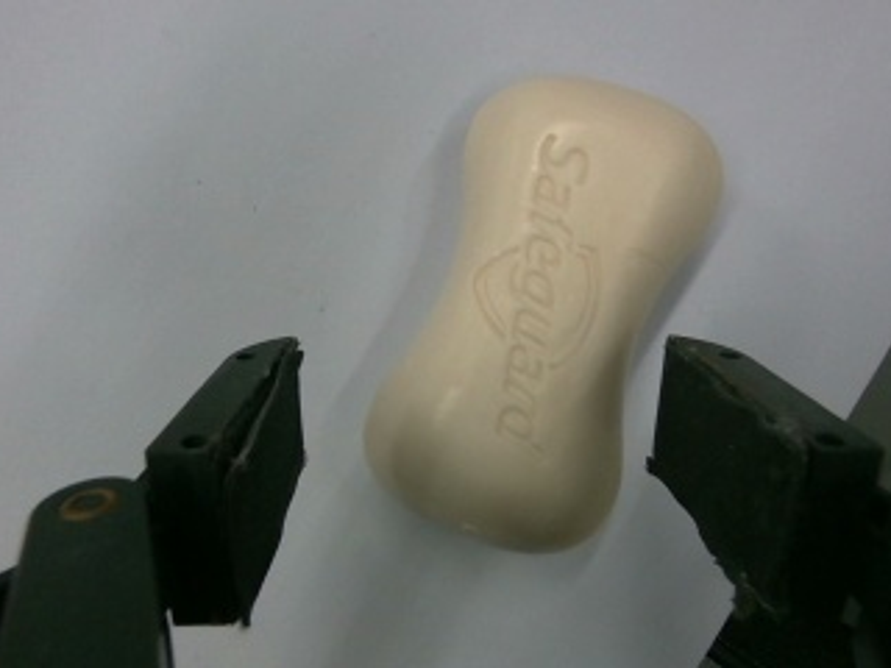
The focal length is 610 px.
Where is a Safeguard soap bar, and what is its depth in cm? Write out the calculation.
Location: (544, 310)
Edges: (465, 528), (622, 87)
Apparent size = √((622 − 465)² + (528 − 87)²) = 468 px
Real size ≈ 9.6 cm
Distance = focal length × real size / apparent size = 610 × 9.6 / 468 = 12.5 cm
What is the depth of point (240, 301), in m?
0.168
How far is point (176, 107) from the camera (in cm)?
17.4
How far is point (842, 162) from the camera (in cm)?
14.5
